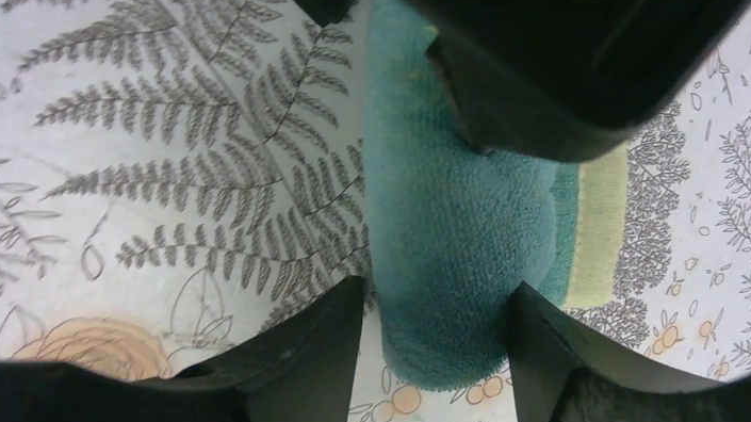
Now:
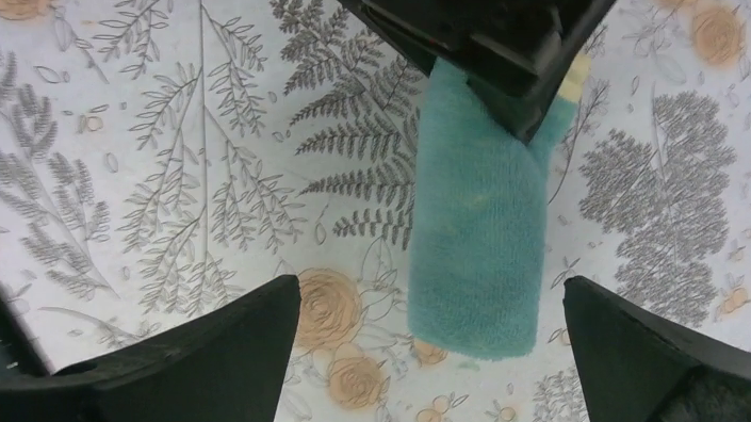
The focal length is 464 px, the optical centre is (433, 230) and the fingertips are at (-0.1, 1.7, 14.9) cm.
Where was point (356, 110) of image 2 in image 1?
[158, 57]
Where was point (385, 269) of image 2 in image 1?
[212, 316]
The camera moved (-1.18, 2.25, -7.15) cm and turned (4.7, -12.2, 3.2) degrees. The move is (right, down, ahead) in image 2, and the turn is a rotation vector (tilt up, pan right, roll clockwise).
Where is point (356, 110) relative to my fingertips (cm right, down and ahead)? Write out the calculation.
In image 1: (158, 57)
Lens distortion: small
With the camera's turn undone = (158, 57) rotated by (-4.7, 12.2, -3.2) degrees = (276, 124)
Disparity in x = 276 - 356 = -80 px
Pixels from centre = 276 - 433 = -157 px
Depth = (focal length × move right - pixels from centre × move ahead) / disparity = (464 × (-1.18) - (-157) × (-7.15)) / (-80) = (-547.52 - 1122.55) / (-80) = -1670.07 / (-80) = 20.9 cm
Right of the camera = (x - centre x) × depth / focal length = (356 - 433) × 20.9 / 464 = -3.5 cm
Down from the camera = (y - centre y) × depth / focal length = (110 - 230) × 20.9 / 464 = -5.4 cm
From the fingertips = (right, down, depth) - fingertips = (-3.5, -5.4, 20.9) - (-0.1, 1.7, 14.9) = (-3.4, -7.1, 6.0) cm
Would the fingertips close on that exact spot? no
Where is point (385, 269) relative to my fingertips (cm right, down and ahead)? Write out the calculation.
In image 1: (212, 316)
Lens distortion: small
With the camera's turn undone = (212, 316) rotated by (-4.7, 12.2, -3.2) degrees = (326, 357)
Disparity in y = 357 - 269 = 88 px
Pixels from centre = 357 - 230 = 127 px
Depth = (focal length × move down - pixels from centre × move ahead) / disparity = (464 × 2.25 - 127 × (-7.15)) / 88 = (1044 - (-908.05)) / 88 = 1952.05 / 88 = 22.2 cm
Right of the camera = (x - centre x) × depth / focal length = (385 - 433) × 22.2 / 464 = -2.3 cm
Down from the camera = (y - centre y) × depth / focal length = (269 - 230) × 22.2 / 464 = 1.9 cm
From the fingertips = (right, down, depth) - fingertips = (-2.3, 1.9, 22.2) - (-0.1, 1.7, 14.9) = (-2.2, 0.2, 7.3) cm
Would the fingertips close on that exact spot? no
